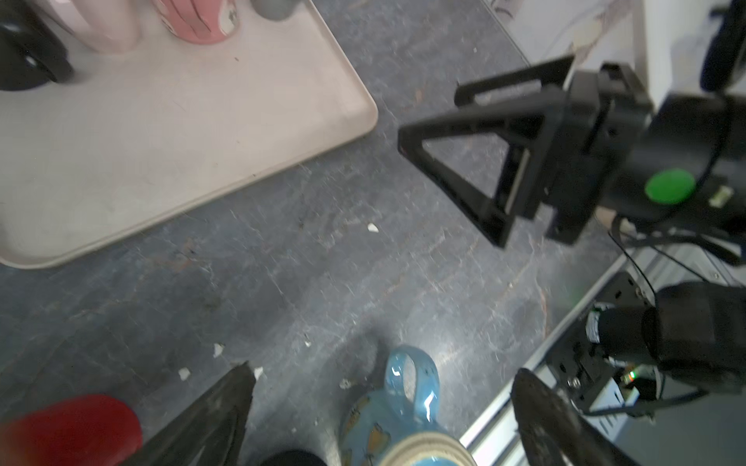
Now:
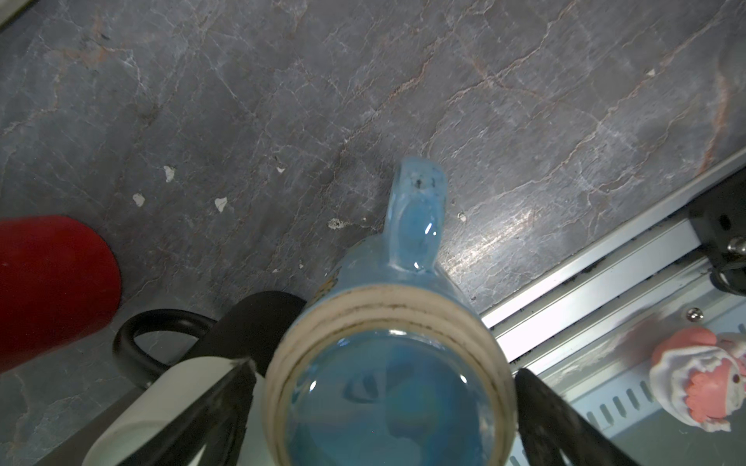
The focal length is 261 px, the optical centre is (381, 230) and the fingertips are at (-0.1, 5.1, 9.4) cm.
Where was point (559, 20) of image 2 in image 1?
[465, 258]
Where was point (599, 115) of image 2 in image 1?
[492, 306]
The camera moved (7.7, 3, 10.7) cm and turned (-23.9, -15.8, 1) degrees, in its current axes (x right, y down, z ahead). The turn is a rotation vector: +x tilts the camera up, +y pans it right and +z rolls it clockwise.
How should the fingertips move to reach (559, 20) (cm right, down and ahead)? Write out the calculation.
Same point in image 1: (465, 258)
Lens distortion: small, but non-square pixels can throw off triangulation
Depth ≈ 17.1 cm
Right of the camera ≈ 11.7 cm
Down from the camera ≈ -12.9 cm
Offset = (right, down, depth) − fingertips = (11.7, -12.9, 17.1) − (-0.1, 5.1, 9.4) = (11.8, -18.0, 7.7) cm
Is that point where the fingertips would close? no
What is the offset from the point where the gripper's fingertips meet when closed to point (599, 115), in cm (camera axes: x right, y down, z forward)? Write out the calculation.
Same point in image 1: (492, 306)
Lens distortion: small, but non-square pixels can throw off triangulation
Depth ≈ 17.8 cm
Right of the camera ≈ 14.9 cm
Down from the camera ≈ -7.3 cm
Offset = (right, down, depth) − fingertips = (14.9, -7.3, 17.8) − (-0.1, 5.1, 9.4) = (15.0, -12.4, 8.4) cm
Is that point where the fingertips would close? no
